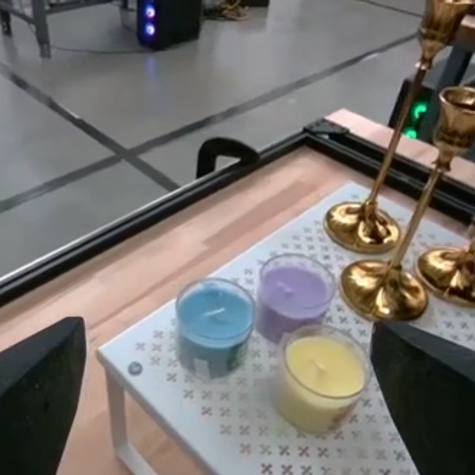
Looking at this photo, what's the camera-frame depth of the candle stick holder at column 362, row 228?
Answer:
40.9 cm
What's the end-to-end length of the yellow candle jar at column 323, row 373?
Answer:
6.2 cm
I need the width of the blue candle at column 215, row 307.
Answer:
4.5 cm
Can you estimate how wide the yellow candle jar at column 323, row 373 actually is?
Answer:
4.4 cm
